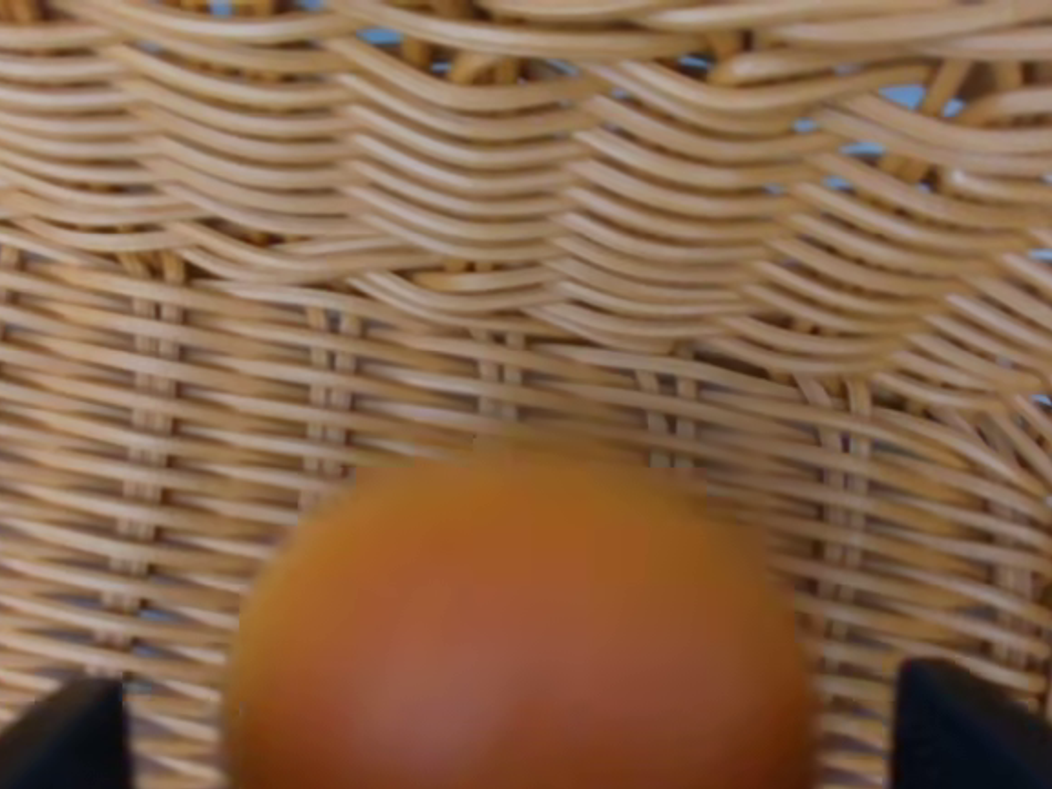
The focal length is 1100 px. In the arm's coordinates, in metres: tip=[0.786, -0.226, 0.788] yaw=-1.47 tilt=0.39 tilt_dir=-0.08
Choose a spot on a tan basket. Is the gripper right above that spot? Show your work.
Tan basket: pixel (227, 254)
Going straight down, the gripper lands at: (513, 729)
Offset right in the image ≈ -0.036 m
Offset up in the image ≈ 0.056 m
Image right, in the arm's axes = (cos(yaw), sin(yaw)) = (cos(-1.47), sin(-1.47)) = (0.101, -0.995)
Image up, in the arm's axes = (-sin(yaw), cos(yaw)) = (0.995, 0.101)
Move = offset right × image right + offset up × image up = -0.036 × (0.101, -0.995) + 0.056 × (0.995, 0.101) = (0.052, 0.041) m
New position = tip + move = (0.786, -0.226) + (0.052, 0.041) = (0.838, -0.185) m
Distance to move = √(0.052² + 0.041²) = 0.066 m
Lined up (within 0.02 m)? 0.066 ≥ 0.02, so no
